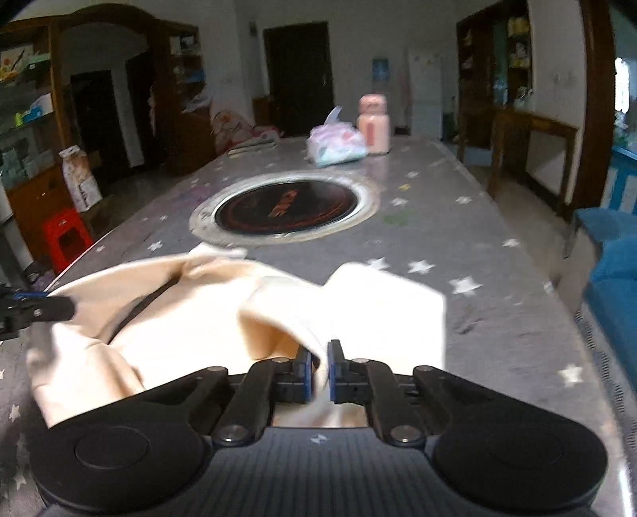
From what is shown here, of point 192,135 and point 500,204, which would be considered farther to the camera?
point 192,135

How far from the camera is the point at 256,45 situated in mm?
3482

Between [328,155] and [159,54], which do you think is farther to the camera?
[159,54]

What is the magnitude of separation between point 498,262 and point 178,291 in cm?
34.0

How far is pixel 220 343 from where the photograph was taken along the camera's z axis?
0.664 feet

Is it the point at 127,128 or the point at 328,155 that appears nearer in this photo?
the point at 328,155

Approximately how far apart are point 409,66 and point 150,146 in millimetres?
4009

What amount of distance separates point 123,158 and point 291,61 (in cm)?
311.2

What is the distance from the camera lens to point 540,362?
177mm

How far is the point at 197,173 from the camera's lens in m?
0.712

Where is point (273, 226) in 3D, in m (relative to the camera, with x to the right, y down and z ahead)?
(-0.062, -0.068, 0.403)

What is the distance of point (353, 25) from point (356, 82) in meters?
1.018

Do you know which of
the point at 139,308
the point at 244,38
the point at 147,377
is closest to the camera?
the point at 147,377

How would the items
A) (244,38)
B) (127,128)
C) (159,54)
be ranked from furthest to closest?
1. (127,128)
2. (244,38)
3. (159,54)

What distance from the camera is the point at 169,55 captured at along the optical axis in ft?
8.169

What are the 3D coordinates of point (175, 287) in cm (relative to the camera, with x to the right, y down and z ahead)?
(-14.2, 1.2, 26.9)

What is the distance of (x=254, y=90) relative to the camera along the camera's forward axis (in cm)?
367.2

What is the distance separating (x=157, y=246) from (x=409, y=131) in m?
4.382

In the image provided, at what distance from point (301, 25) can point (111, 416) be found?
5.148 metres

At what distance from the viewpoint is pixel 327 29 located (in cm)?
338.4

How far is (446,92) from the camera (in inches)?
139.19

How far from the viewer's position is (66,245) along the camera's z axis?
1372mm

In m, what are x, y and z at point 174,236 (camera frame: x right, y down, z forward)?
(-0.217, -0.059, 0.408)
